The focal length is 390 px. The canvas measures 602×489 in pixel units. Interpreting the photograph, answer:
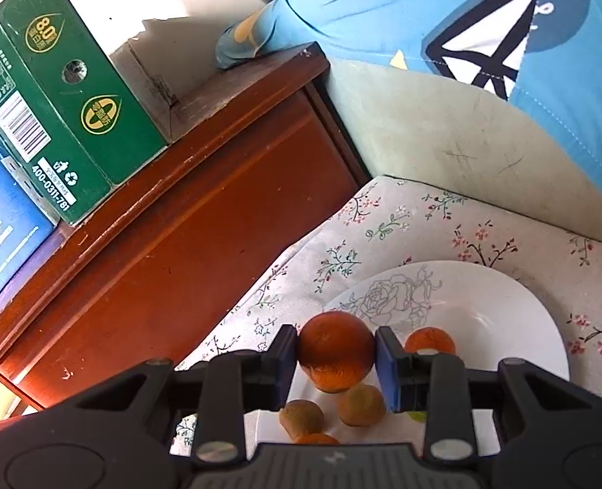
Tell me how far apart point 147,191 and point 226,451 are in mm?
294

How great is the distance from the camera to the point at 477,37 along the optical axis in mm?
187

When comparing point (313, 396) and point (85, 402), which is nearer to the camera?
point (85, 402)

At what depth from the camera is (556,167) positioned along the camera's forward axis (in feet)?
0.670

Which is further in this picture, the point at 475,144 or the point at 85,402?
the point at 475,144

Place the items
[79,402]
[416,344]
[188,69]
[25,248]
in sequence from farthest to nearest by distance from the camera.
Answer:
[188,69] > [25,248] > [416,344] > [79,402]

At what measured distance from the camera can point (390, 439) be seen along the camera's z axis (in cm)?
20.9

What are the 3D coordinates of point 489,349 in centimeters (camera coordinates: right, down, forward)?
(11.1, 6.3, 21.2)

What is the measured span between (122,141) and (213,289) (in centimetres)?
17.3

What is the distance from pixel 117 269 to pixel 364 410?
25.1 centimetres

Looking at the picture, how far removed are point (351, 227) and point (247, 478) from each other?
33.7 centimetres

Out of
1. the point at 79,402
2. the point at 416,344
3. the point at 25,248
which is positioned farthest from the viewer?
the point at 25,248

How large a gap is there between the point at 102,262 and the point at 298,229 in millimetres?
200

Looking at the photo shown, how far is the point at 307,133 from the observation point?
0.384 metres

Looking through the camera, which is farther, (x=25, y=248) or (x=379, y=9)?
(x=25, y=248)

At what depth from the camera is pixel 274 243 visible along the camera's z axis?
407mm

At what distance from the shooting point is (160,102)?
0.554 metres

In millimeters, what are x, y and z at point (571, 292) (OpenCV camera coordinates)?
(162, 30, 199)

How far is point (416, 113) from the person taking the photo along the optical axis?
0.294 m

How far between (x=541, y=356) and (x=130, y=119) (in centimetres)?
32.7

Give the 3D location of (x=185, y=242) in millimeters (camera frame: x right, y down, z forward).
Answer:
(-108, -1, 364)

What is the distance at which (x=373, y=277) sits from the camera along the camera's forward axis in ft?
0.987

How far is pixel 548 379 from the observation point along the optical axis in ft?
0.234
